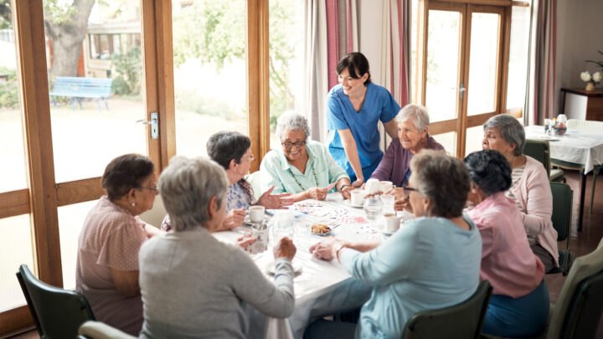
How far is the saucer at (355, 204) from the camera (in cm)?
295.3
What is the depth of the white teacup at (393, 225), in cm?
246.3
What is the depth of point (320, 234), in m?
2.443
